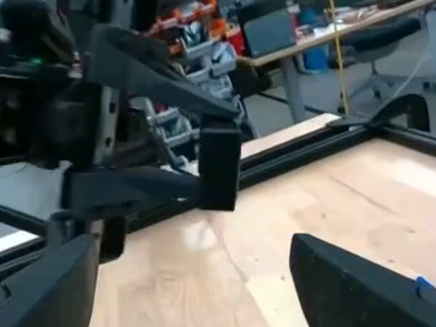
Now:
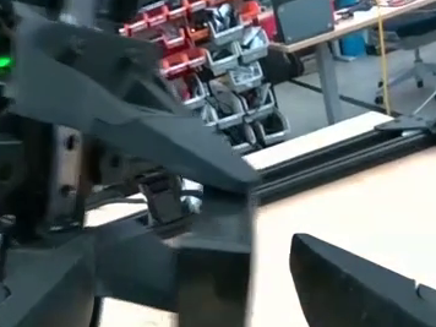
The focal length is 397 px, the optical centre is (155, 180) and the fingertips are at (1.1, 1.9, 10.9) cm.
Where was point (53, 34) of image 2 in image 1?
[113, 33]
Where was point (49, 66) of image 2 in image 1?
[112, 51]
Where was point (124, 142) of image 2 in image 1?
[157, 96]
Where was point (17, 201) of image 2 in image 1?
[75, 148]
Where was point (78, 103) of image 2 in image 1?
[129, 73]
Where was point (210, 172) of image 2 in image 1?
[210, 106]
